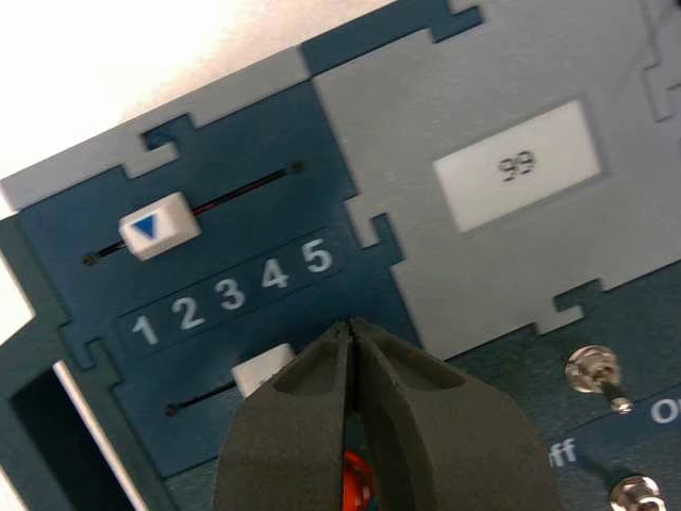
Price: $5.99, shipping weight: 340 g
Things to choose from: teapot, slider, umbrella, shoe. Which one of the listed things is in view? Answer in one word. Slider
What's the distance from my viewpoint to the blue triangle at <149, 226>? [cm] 12.4 cm
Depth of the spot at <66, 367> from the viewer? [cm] 14.2 cm
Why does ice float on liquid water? Ice floats because it is less dense than liquid water.
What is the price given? The price given is $5.99.
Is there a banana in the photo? No, there isn't.
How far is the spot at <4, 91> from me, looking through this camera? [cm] 13.1 cm
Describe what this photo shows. A close-up, tilted view shows a board made of blue and grey panels with jigsaw-like edges, with sliders, printed numbers, a small display and metal switches. Dark gripper fingers reach in from the bottom, partly covering something red. A pale surface is visible beyond the board.
